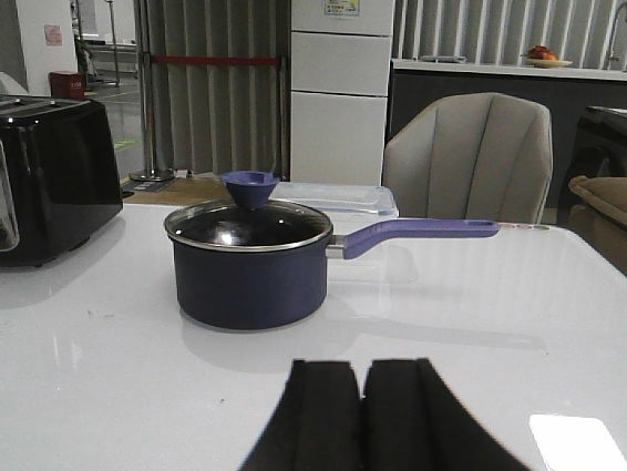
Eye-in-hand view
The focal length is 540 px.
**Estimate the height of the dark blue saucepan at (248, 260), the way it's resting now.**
136 millimeters

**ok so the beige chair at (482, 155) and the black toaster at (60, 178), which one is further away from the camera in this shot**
The beige chair

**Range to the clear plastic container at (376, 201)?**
743 millimeters

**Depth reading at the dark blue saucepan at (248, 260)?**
506 millimeters

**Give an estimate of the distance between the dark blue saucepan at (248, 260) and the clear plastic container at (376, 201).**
281 millimeters

